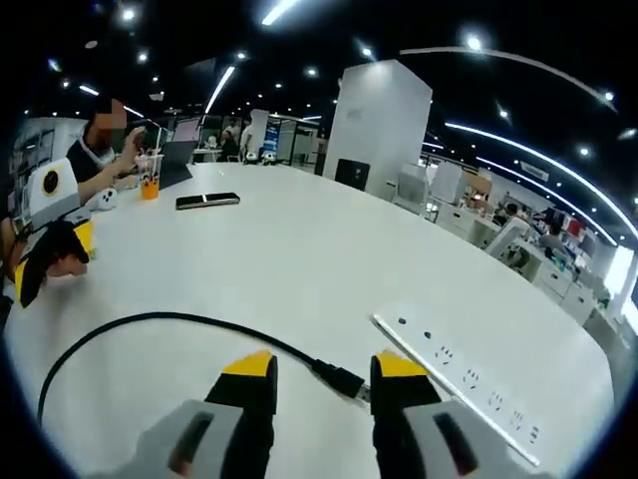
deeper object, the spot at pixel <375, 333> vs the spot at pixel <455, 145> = spot at pixel <455, 145>
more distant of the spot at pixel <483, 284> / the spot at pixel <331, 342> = spot at pixel <483, 284>
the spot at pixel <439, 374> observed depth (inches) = 5.9
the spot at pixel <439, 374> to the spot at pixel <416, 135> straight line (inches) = 126.4
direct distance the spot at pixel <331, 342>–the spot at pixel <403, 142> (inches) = 116.4
